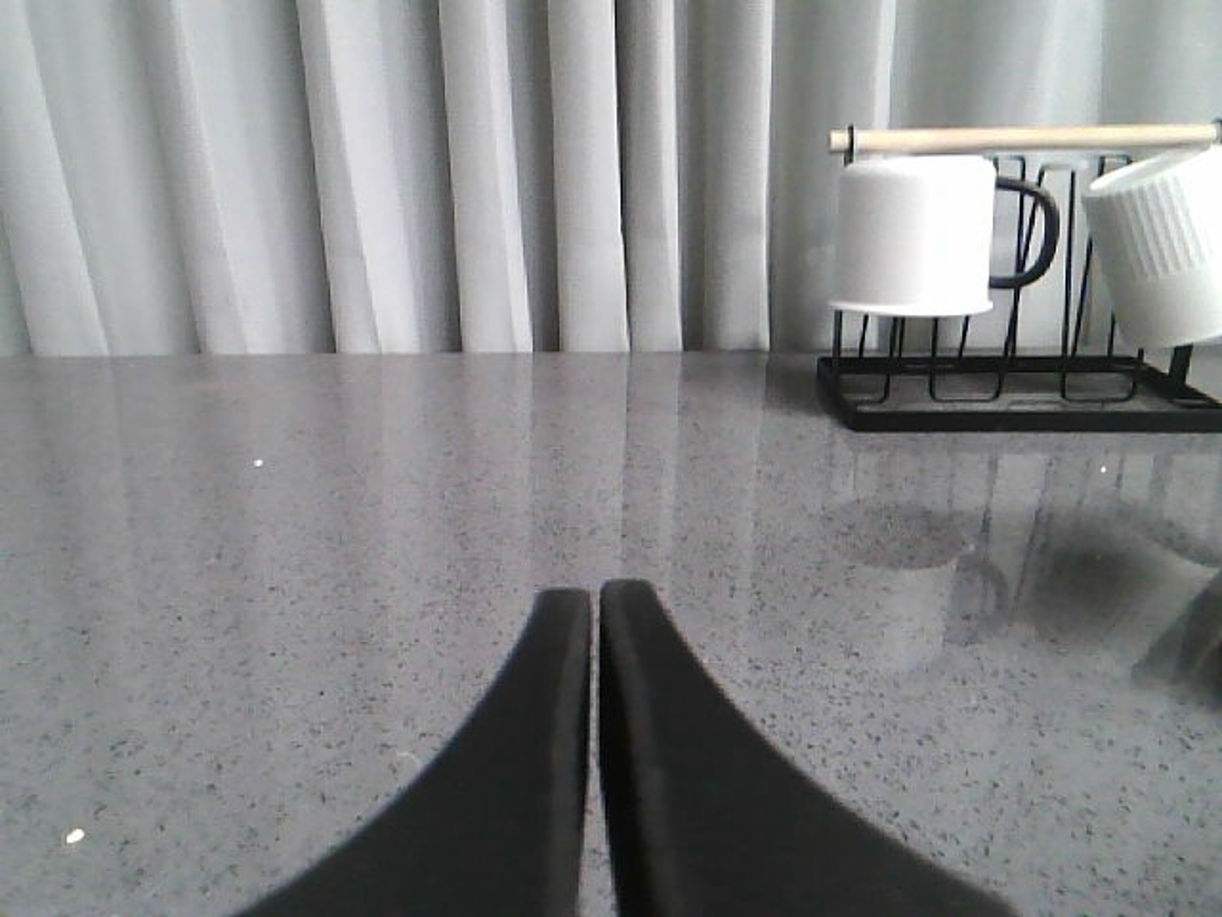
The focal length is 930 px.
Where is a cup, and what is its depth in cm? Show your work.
Location: (913, 230)
Opposite edges: (945, 155), (945, 316)
Apparent size = 316 - 155 = 161 px
True size ≈ 8.8 cm
Distance from the camera = focal length * true size / apparent size = 930 * 8.8 / 161 = 50.8 cm
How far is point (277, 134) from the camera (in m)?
0.756
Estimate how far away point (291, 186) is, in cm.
76.7
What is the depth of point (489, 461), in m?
0.545
